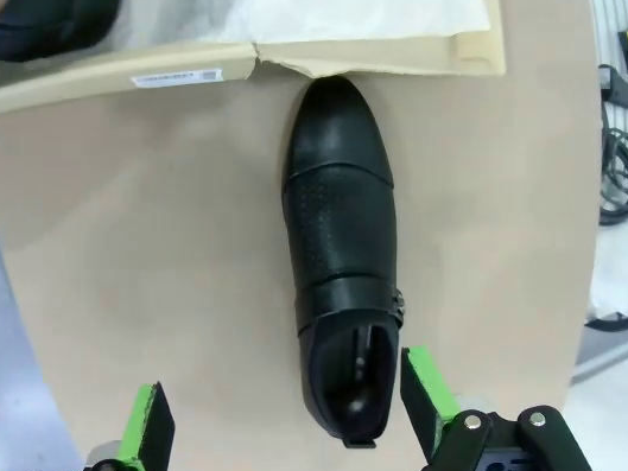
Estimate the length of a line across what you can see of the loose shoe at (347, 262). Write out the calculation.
Real span: about 7.9 cm
Endpoints: (292, 267), (396, 258)
Span in pixels = sqrt((396 - 292)^2 + (267 - 258)^2) = 104 px
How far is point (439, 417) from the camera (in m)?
0.098
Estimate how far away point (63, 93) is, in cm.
23.3
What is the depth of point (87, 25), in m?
0.194
